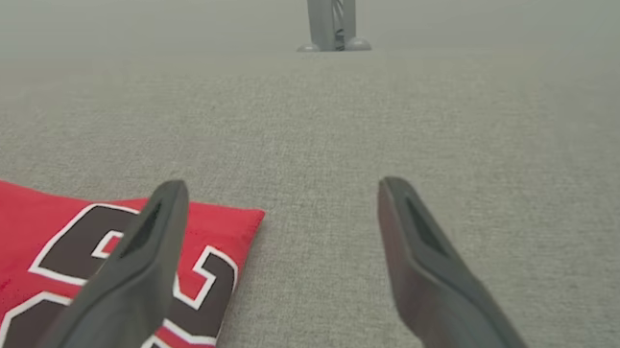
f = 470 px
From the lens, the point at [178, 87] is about 370 millimetres away.
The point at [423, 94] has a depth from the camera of 338 millimetres.
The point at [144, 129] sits 318 millimetres from the camera.
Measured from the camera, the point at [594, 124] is 295 millimetres away.
